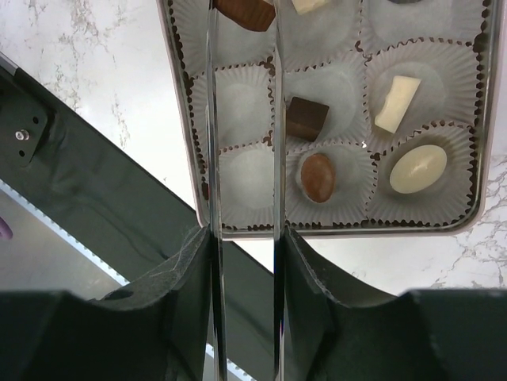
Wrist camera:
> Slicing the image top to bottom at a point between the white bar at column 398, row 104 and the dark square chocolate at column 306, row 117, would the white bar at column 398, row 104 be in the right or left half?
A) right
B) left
A) right
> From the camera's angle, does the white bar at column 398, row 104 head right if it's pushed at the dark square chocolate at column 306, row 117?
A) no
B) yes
A) no
